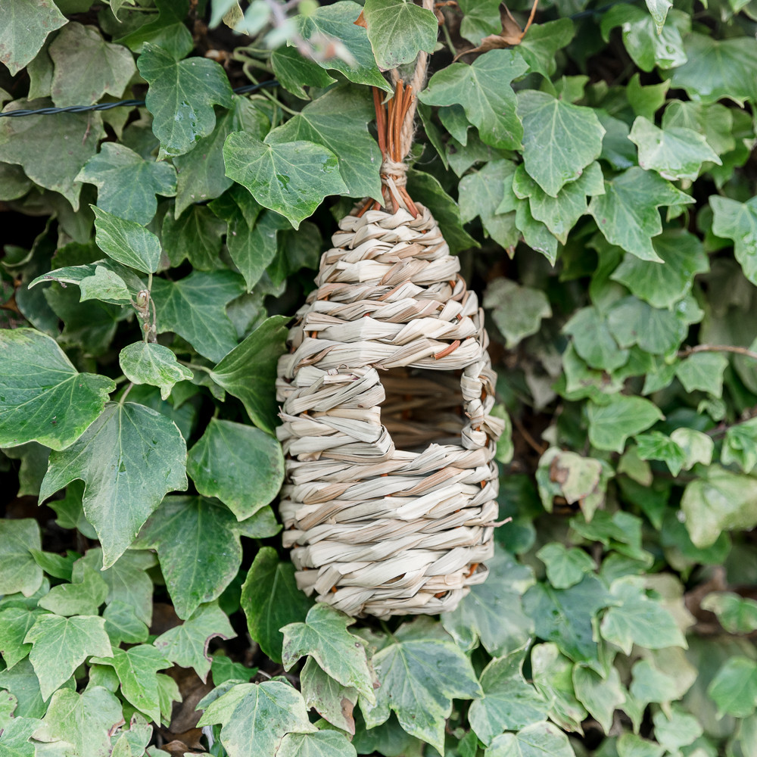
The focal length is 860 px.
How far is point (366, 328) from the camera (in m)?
0.407
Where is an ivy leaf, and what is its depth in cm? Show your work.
Pixel: (118, 467)
Endpoints: (103, 564), (154, 411)
Span in the image = sqrt((154 - 103)**2 + (564 - 411)**2) = 161 px
Physical span ~ 7.5 cm
Distance = focal length * physical span / span in the image = 860 * 7.5 / 161 = 40.1 cm
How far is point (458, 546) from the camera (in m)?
0.426
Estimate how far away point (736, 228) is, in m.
0.526
